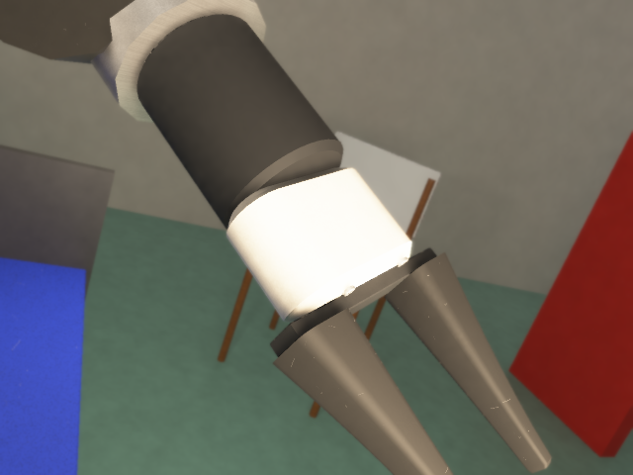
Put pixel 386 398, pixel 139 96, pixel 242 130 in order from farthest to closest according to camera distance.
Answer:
pixel 139 96, pixel 242 130, pixel 386 398

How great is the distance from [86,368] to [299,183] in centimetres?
165.1

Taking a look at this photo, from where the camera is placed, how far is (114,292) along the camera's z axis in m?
2.114

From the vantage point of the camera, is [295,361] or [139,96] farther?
[139,96]

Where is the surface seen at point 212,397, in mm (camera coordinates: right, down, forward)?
(-329, 504, 1722)

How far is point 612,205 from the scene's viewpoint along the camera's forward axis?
233.6 centimetres

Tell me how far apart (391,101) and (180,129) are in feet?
10.222

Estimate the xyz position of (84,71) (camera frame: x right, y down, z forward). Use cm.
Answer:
(-111.2, -79.4, 261.6)

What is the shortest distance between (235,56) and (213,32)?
0.014 m

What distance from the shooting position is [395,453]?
0.174m

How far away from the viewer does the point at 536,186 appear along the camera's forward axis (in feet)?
12.499

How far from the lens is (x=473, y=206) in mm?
3698

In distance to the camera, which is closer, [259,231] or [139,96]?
[259,231]

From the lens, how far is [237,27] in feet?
0.726

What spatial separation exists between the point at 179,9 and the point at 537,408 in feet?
8.436

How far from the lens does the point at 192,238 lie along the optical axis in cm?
288.8

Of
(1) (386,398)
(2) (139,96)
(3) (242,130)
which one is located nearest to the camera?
(1) (386,398)

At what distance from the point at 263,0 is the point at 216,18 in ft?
9.094

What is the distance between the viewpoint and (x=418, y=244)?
3.679 m

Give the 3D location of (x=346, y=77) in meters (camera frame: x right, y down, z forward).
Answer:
(0.169, -0.893, 3.050)

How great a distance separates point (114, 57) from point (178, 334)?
6.136 feet

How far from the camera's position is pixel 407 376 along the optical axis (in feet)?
7.481

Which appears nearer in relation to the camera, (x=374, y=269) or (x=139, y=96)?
(x=374, y=269)
